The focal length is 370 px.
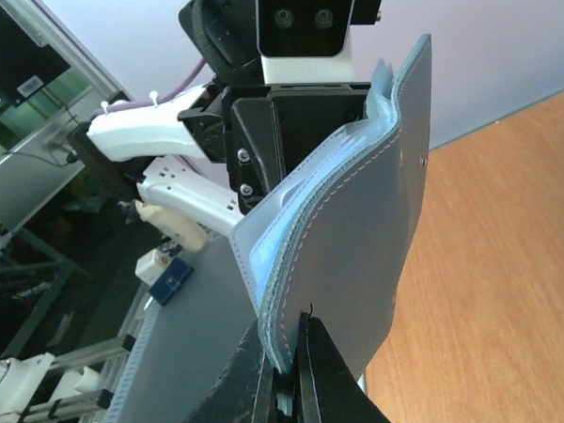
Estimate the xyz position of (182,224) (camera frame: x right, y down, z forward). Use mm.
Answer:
(-223, 28, 835)

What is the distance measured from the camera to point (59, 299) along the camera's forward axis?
10.951 feet

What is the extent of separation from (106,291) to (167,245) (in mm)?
2478

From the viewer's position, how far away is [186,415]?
1.848ft

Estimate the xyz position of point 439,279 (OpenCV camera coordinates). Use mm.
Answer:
(203, 88, 475)

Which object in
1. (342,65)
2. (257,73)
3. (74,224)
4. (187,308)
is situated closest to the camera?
(342,65)

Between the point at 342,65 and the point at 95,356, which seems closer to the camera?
the point at 342,65

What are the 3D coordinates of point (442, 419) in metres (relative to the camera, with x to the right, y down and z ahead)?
(0.160, 0.208, 0.368)

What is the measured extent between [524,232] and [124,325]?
0.810 meters

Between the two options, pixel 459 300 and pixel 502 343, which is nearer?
pixel 502 343

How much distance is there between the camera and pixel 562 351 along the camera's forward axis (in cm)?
34.8

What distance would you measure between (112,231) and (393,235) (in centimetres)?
438.2

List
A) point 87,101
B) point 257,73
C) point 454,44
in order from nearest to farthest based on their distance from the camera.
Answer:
point 257,73, point 454,44, point 87,101

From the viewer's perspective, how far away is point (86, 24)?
0.626 metres

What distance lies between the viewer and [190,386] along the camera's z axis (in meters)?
0.601

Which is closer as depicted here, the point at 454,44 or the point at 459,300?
the point at 459,300

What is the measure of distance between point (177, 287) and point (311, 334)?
0.783 meters

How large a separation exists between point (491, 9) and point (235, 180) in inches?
22.88

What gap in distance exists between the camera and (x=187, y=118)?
330mm

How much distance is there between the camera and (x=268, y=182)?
0.521 ft

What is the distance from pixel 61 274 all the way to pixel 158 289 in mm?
3199

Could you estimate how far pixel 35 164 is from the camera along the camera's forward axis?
0.807m

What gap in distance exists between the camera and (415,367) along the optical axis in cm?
41.9
